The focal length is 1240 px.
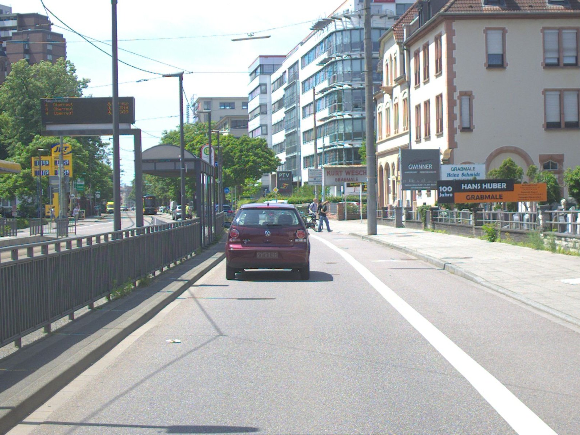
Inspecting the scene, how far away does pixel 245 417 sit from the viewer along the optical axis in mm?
8349

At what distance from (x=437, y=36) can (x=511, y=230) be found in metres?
36.4

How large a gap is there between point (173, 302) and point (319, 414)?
9373mm

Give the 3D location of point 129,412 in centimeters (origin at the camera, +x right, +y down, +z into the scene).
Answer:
(-110, 133, 854)

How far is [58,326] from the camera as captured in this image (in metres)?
13.2

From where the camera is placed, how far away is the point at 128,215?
1932 cm

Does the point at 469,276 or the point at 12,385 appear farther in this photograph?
the point at 469,276

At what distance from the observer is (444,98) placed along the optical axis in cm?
7141

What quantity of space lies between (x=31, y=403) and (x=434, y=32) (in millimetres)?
66103

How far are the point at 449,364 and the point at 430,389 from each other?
152 centimetres

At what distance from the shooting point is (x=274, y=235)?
22814 millimetres

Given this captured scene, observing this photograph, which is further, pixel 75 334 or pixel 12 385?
pixel 75 334

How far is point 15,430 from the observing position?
7.86m

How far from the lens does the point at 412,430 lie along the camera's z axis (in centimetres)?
802

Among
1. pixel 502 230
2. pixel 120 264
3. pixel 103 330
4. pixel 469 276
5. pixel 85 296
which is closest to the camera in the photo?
pixel 103 330

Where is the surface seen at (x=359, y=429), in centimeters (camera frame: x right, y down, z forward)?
(45, 136, 801)

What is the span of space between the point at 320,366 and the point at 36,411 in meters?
3.16

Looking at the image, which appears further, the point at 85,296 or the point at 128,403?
the point at 85,296

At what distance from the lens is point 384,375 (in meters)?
10.5

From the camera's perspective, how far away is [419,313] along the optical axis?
53.9 feet

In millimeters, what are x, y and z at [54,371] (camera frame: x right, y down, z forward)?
(-1880, 1222, 9946)

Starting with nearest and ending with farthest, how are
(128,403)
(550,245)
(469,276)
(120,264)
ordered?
(128,403) < (120,264) < (469,276) < (550,245)

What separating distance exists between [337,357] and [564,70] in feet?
191
